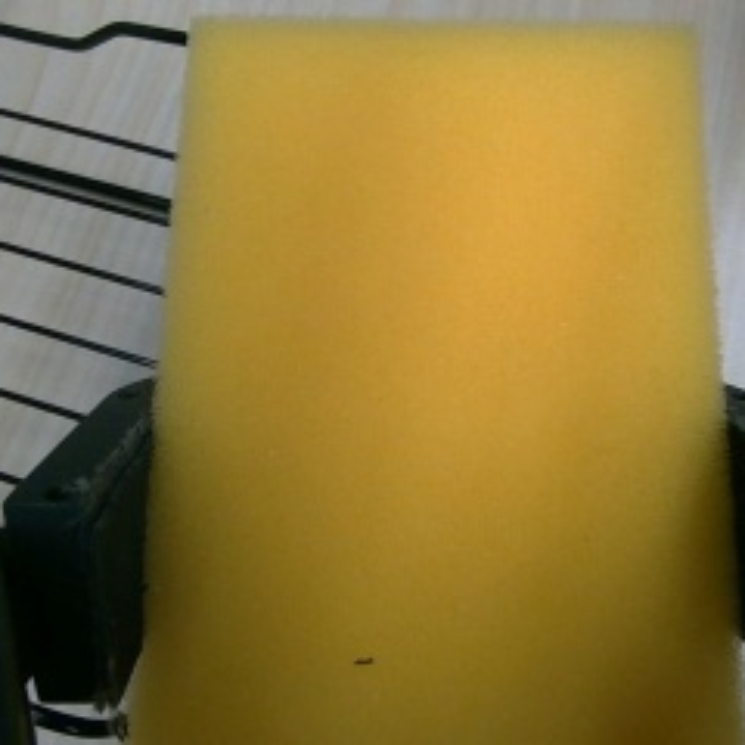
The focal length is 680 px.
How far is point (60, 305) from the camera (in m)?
0.199
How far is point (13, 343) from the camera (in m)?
0.196
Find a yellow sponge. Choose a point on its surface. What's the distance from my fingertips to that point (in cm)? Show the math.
Where the fingertips would meet: at (424, 417), depth ≈ 11.4 cm
Yellow sponge: at (439, 389), depth ≈ 7.8 cm
Forward = object depth - fingertip depth = 7.8 - 11.4 = -3.6 cm
Right of the fingertips ≈ -0.1 cm
Down from the fingertips ≈ -0.6 cm
Straight-line distance = √(forward² + right² + down²) = √((-3.6)² + (-0.1)² + (-0.6)²) = 3.7 cm
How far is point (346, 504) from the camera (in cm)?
7.7
